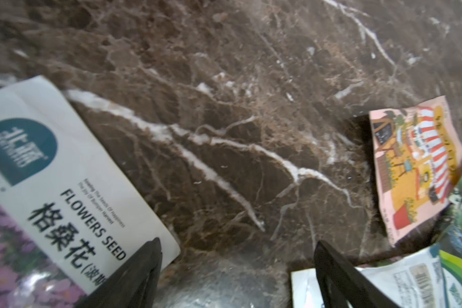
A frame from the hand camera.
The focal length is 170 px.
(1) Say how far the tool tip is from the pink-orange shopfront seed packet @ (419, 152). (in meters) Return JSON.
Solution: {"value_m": 0.218}
